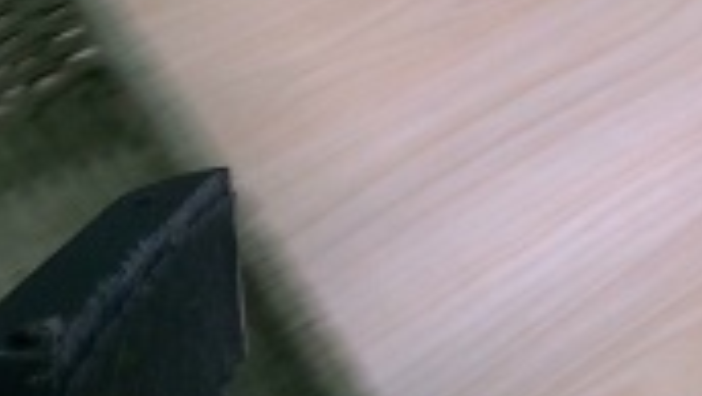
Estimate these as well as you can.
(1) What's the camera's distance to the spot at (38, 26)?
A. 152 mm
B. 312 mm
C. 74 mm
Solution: B
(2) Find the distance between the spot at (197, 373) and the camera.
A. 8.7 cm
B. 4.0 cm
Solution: A
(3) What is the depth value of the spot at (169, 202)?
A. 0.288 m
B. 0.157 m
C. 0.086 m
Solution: C
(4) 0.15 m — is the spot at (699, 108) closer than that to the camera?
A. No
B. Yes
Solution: A
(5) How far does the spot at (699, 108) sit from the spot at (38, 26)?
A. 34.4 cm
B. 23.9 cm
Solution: B
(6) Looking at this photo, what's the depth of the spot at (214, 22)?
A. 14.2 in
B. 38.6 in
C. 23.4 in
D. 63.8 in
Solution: A
